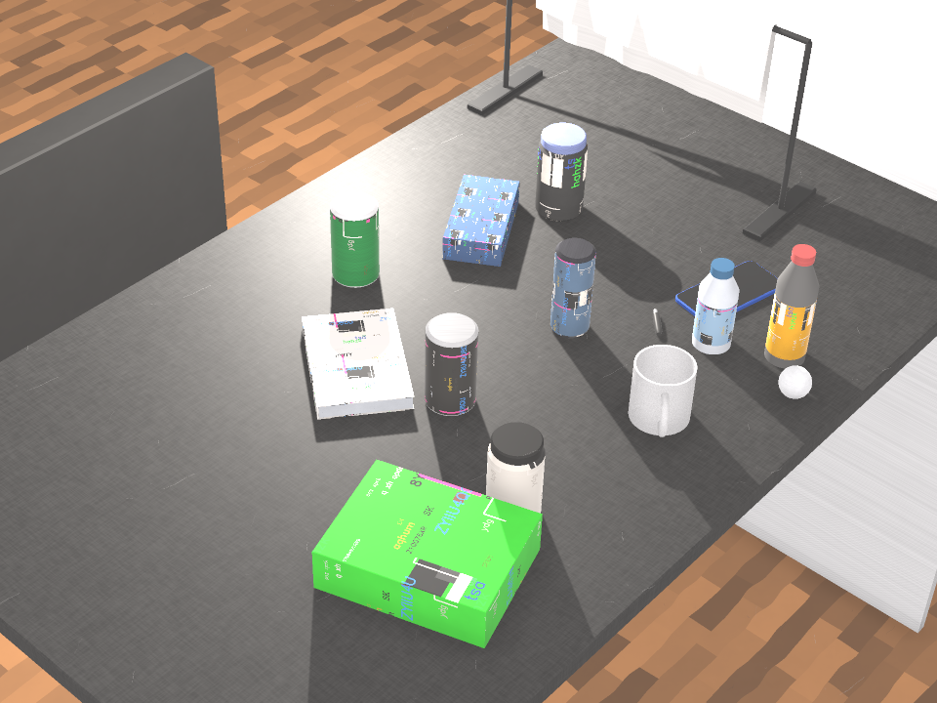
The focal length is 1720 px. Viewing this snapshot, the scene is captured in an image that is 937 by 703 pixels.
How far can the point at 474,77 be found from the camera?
4.439 meters

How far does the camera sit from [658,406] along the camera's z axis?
213.1 centimetres

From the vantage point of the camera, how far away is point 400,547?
6.310ft

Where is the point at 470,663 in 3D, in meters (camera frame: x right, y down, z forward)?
(0.003, 0.341, 1.877)

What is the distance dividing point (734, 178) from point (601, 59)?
1.267 ft

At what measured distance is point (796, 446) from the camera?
84.75 inches

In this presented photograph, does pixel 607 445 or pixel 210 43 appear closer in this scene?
pixel 607 445

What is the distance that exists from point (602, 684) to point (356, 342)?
38.51 inches

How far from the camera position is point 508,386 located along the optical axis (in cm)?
222.7

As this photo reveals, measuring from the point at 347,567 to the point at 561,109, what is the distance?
3.534ft

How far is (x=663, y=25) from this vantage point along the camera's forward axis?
2.481m

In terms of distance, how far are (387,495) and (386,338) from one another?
0.332m

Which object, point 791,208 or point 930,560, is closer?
point 791,208

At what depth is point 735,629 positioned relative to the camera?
9.985 feet

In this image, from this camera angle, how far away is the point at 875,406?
2853 millimetres

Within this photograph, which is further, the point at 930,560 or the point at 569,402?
the point at 930,560

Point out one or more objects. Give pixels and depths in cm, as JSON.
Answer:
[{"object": "box", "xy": [427, 552], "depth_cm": 191.9}, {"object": "jar", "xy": [561, 172], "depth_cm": 244.3}]

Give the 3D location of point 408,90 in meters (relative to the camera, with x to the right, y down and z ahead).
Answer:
(-0.153, -0.667, 4.384)
